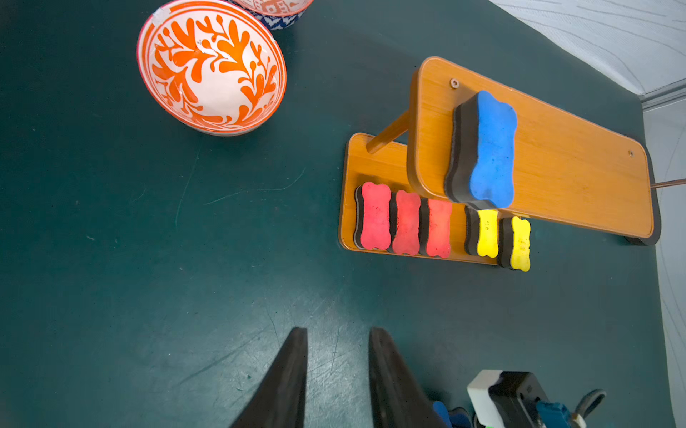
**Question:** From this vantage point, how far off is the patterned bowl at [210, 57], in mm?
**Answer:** approx. 235 mm

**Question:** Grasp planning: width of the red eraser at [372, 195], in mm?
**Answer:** approx. 35 mm

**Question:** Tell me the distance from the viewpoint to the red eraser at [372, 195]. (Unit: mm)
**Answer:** approx. 272 mm

